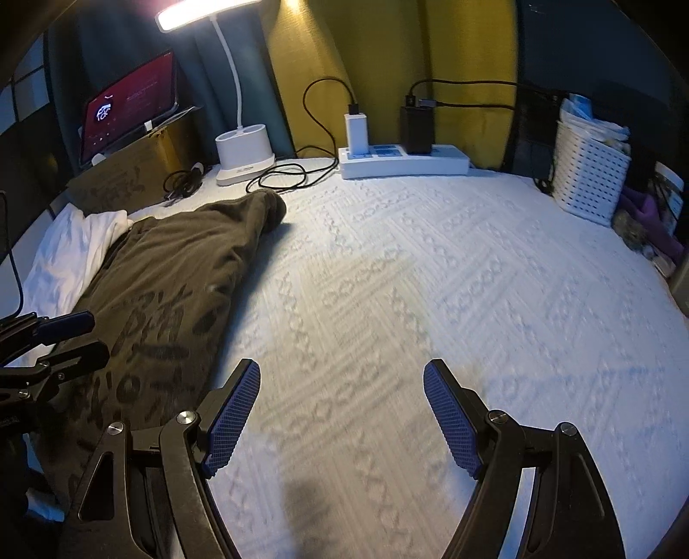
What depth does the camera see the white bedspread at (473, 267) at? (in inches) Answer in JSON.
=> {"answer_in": 8.1}
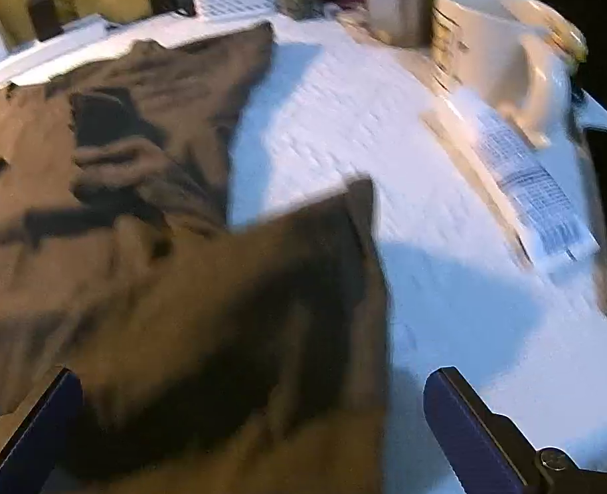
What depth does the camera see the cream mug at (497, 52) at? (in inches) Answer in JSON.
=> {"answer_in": 8.5}
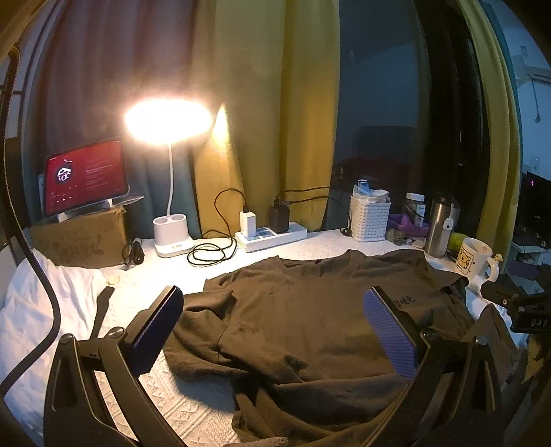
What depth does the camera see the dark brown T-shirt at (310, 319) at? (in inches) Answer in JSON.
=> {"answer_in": 12.0}
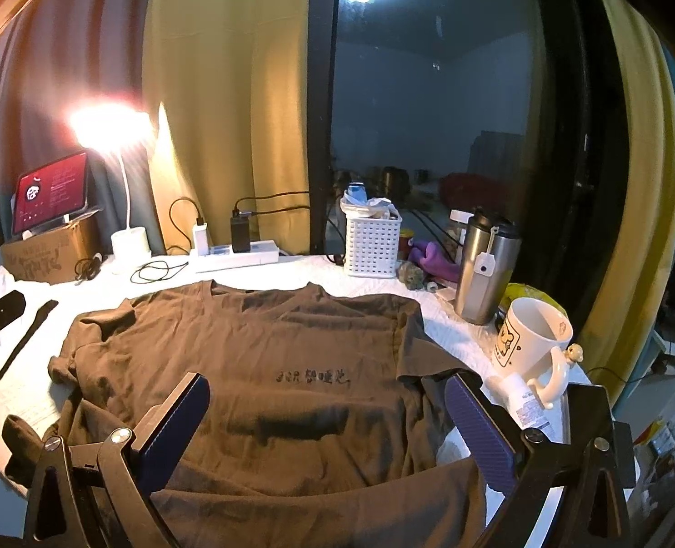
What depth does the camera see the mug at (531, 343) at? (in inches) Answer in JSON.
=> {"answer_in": 10.0}
